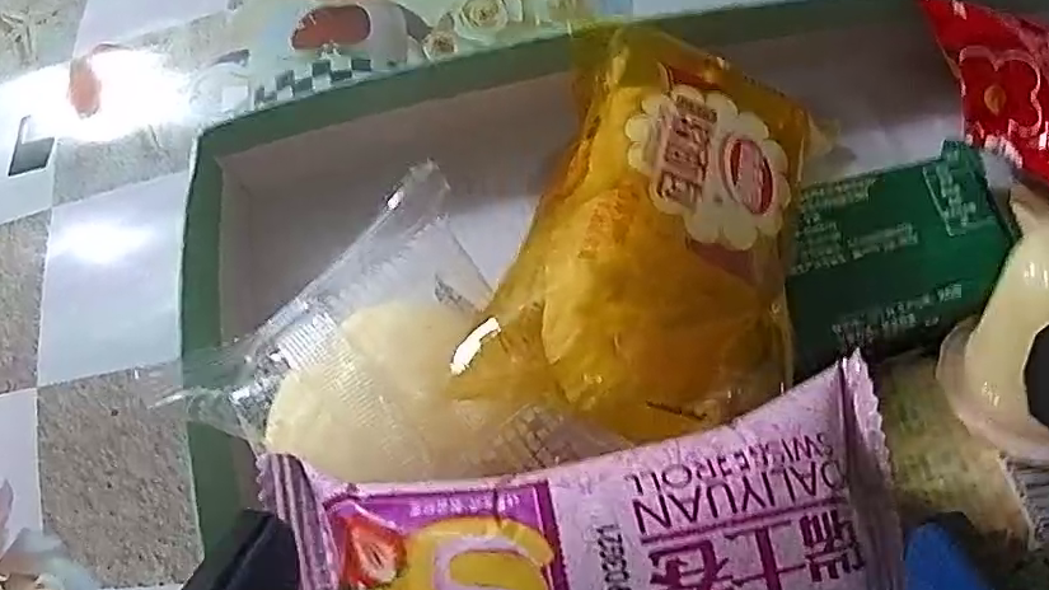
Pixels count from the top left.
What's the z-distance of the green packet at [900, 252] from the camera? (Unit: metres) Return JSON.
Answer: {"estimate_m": 0.18}
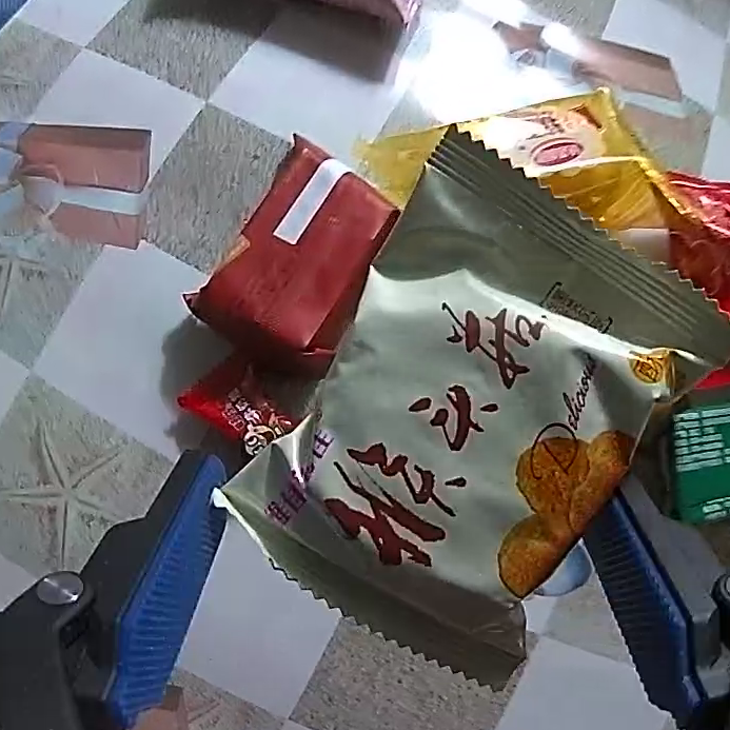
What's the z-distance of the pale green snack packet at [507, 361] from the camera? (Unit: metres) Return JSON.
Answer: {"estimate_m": 0.10}
